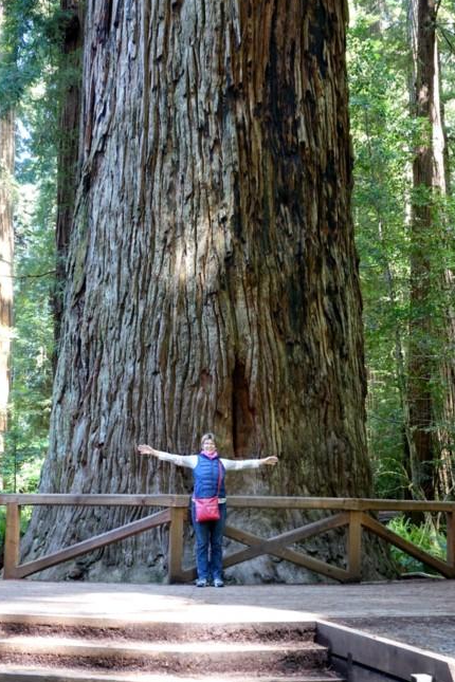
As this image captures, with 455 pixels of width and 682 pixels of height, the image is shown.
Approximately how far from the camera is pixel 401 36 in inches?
995

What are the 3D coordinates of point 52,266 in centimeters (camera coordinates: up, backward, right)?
(200, -2458, -474)

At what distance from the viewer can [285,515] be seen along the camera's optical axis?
926cm

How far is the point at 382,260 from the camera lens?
1716 cm

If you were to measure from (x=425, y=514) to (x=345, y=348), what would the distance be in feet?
24.7

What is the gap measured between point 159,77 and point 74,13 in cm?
584

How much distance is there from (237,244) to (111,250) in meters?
1.46

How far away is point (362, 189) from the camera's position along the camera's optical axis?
56.4 feet

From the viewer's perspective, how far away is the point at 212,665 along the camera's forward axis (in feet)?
17.8

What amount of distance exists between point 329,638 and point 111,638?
136 cm

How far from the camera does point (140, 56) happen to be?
1011cm

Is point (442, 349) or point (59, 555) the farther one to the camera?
point (442, 349)

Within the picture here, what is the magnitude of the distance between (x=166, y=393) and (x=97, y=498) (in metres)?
1.37

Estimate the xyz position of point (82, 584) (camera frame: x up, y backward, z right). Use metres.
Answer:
(-2.29, -8.53, -1.37)

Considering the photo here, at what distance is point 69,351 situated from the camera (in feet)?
33.9

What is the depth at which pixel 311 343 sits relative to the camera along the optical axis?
9.78 meters

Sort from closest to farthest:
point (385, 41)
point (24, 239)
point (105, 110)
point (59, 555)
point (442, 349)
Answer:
1. point (59, 555)
2. point (105, 110)
3. point (442, 349)
4. point (385, 41)
5. point (24, 239)

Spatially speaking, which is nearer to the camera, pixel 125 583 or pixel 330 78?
pixel 125 583

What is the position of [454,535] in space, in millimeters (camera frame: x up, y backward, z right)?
(-2197, -10245, 2561)

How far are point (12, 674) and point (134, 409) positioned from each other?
4.41 metres

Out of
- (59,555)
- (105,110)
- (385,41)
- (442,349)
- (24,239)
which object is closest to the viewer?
(59,555)

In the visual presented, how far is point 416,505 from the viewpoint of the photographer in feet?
31.7
